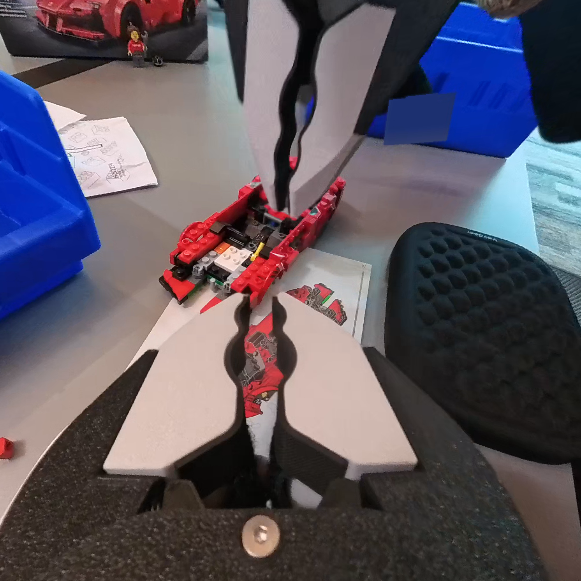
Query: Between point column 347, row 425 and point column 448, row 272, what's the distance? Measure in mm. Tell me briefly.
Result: Roughly 202 mm in a straight line.
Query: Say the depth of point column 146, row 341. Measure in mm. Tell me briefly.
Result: Around 177 mm.
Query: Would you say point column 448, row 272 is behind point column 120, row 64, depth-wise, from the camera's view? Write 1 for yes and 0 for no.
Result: 0
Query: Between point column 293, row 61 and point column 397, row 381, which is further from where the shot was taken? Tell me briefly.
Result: The farther one is point column 293, row 61.
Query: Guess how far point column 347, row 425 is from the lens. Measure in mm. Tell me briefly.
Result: Roughly 71 mm.
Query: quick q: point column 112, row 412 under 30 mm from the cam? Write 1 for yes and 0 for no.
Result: 0
